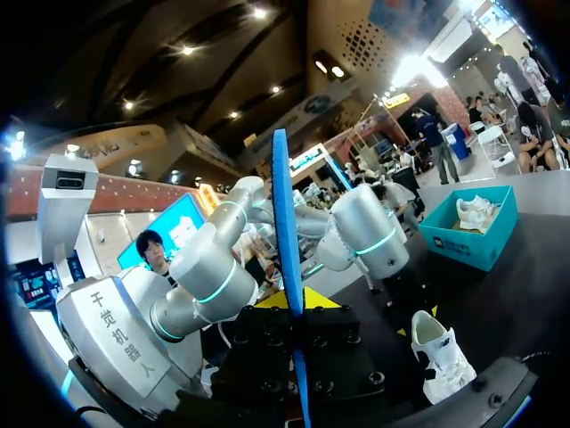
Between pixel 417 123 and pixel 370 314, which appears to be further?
pixel 417 123

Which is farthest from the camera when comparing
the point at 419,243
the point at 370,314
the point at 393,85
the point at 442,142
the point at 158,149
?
the point at 393,85

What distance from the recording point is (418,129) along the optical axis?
103.56 inches

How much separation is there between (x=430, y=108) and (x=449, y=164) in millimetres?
3170

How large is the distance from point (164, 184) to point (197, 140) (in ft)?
5.913

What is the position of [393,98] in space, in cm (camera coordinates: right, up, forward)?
(318.7, 404.0, 472.7)

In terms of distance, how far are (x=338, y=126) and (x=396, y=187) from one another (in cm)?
529.2

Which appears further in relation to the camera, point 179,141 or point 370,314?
point 179,141

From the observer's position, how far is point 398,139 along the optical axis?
541.0 centimetres

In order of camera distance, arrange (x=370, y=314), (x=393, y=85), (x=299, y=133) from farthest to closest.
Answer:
1. (x=299, y=133)
2. (x=393, y=85)
3. (x=370, y=314)

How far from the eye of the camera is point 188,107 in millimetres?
3694

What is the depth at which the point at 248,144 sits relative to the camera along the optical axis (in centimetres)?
662.3

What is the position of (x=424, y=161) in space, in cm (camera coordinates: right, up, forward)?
(382.1, 173.6, 454.7)

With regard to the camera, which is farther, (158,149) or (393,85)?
(393,85)

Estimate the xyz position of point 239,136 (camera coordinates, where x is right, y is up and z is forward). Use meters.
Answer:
(-2.211, 3.093, 6.327)

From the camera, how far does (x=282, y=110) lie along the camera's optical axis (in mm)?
6485

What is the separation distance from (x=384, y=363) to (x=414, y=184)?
2.396 metres

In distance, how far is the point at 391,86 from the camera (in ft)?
14.620

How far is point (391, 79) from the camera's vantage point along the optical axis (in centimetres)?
428.5

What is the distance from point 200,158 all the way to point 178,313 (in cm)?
508.2

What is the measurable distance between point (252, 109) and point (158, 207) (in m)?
4.514

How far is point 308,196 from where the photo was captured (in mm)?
2797

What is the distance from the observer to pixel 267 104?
575.2cm
